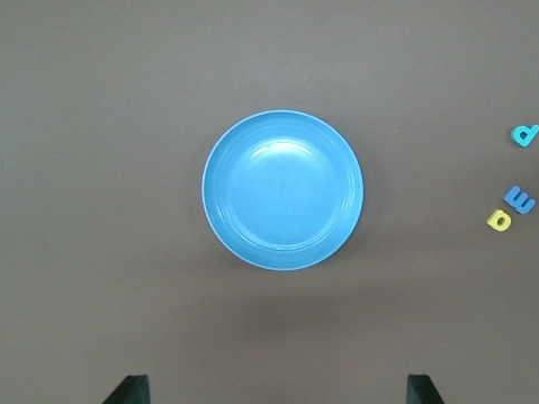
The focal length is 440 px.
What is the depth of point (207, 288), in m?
0.580
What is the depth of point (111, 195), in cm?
55.9
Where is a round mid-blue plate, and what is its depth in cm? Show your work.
Position in the image: (283, 183)
Edges: (203, 190), (362, 190)
Apparent span = 362 − 203 = 159 px
True span ≈ 19.6 cm
Distance from the camera = focal length × true span / apparent span = 440 × 19.6 / 159 = 54.2 cm
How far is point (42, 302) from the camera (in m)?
0.581
